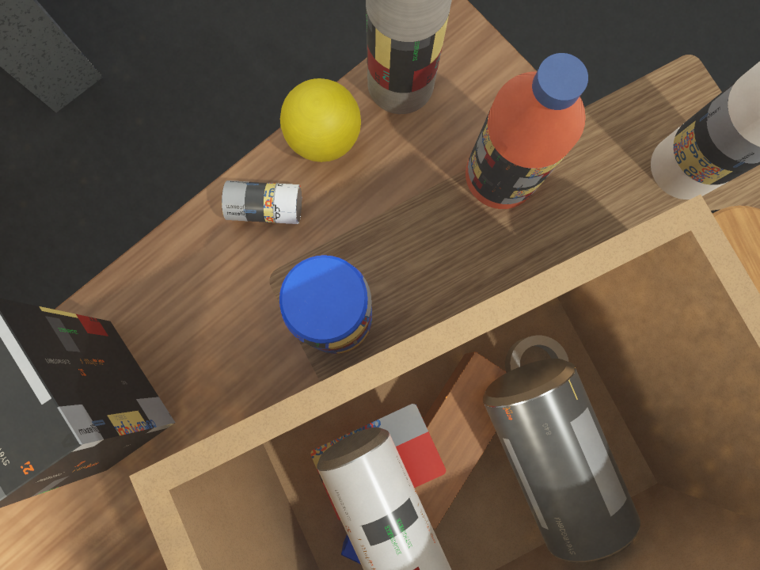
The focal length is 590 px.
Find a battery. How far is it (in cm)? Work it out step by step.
Location: (261, 202)
Opposite edges: (221, 199), (300, 204)
Size in pixels = sqrt((300 - 221)^2 + (204 - 199)^2) = 79 px
Actual size ≈ 6.4 cm
Depth = focal length * actual size / size in pixels = 590 * 6.4 / 79 = 47.8 cm
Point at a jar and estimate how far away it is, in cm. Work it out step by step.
Location: (327, 304)
Opposite edges: (325, 256), (325, 351)
Size in pixels = 351 - 256 = 95 px
Actual size ≈ 6.3 cm
Depth = focal length * actual size / size in pixels = 590 * 6.3 / 95 = 39.1 cm
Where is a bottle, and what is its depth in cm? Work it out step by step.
Location: (528, 131)
Opposite edges: (494, 100), (562, 158)
Size in pixels = sqrt((562 - 494)^2 + (158 - 100)^2) = 89 px
Actual size ≈ 6.0 cm
Depth = focal length * actual size / size in pixels = 590 * 6.0 / 89 = 39.8 cm
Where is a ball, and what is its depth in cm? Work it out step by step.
Location: (320, 119)
Opposite edges: (320, 78), (320, 161)
Size in pixels = 161 - 78 = 83 px
Actual size ≈ 6.4 cm
Depth = focal length * actual size / size in pixels = 590 * 6.4 / 83 = 45.5 cm
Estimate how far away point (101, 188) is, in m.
1.49
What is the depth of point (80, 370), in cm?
38.5
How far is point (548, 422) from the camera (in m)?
0.37
